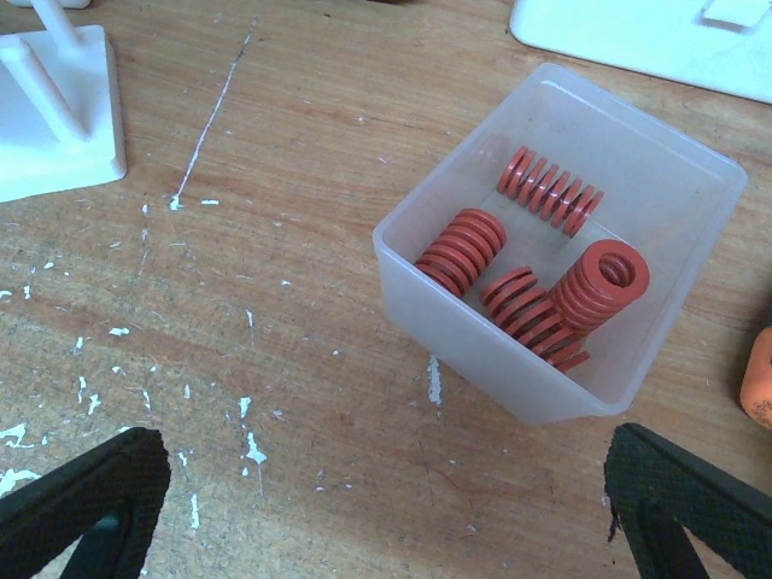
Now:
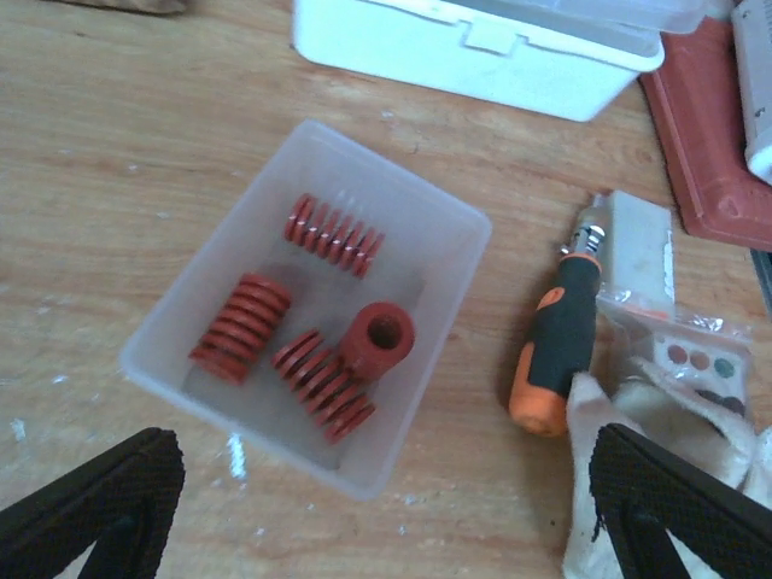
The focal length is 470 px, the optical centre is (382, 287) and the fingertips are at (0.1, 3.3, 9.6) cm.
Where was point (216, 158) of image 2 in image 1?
[432, 118]
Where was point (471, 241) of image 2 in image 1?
[714, 199]
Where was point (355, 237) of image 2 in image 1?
[573, 191]
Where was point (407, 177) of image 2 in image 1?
[650, 126]
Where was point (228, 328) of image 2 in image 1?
[447, 251]
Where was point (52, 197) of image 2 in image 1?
[294, 136]
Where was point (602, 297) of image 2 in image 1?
out of view
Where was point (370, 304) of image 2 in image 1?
[600, 242]
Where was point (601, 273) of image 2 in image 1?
out of view
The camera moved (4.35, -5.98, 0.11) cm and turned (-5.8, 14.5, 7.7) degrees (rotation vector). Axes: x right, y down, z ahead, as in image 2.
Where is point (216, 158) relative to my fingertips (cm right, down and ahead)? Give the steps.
Match in image 1: (432, 118)
Lens distortion: small
Corrected for the turn = (432, 118) rotated by (5.8, -14.5, -7.7) degrees = (284, 62)
Parallax in y = 62 - 158 = -96 px
Pixels from centre = 62 - 287 = -225 px
Depth = (focal length * move down - pixels from centre * move ahead) / parallax = (470 * (-5.98) - (-225) * 0.11) / (-96) = (-2810.6 - (-24.75)) / (-96) = -2785.85 / (-96) = 29.0 cm
Right of the camera = (x - centre x) * depth / focal length = (216 - 382) * 29.0 / 470 = -10.2 cm
Down from the camera = (y - centre y) * depth / focal length = (158 - 287) * 29.0 / 470 = -8.0 cm
Offset = (right, down, depth) - fingertips = (-10.2, -8.0, 29.0) - (0.1, 3.3, 9.6) = (-10.3, -11.3, 19.4) cm
Would the fingertips close on that exact spot? no
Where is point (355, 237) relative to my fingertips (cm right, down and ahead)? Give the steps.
Match in image 1: (573, 191)
Lens distortion: small
Corrected for the turn = (573, 191) rotated by (5.8, -14.5, -7.7) degrees = (432, 132)
Parallax in y = 132 - 237 = -105 px
Pixels from centre = 132 - 287 = -155 px
Depth = (focal length * move down - pixels from centre * move ahead) / parallax = (470 * (-5.98) - (-155) * 0.11) / (-105) = (-2810.6 - (-17.05)) / (-105) = -2793.55 / (-105) = 26.6 cm
Right of the camera = (x - centre x) * depth / focal length = (355 - 382) * 26.6 / 470 = -1.5 cm
Down from the camera = (y - centre y) * depth / focal length = (237 - 287) * 26.6 / 470 = -2.8 cm
Offset = (right, down, depth) - fingertips = (-1.5, -2.8, 26.6) - (0.1, 3.3, 9.6) = (-1.6, -6.1, 17.0) cm
Would the fingertips close on that exact spot? no
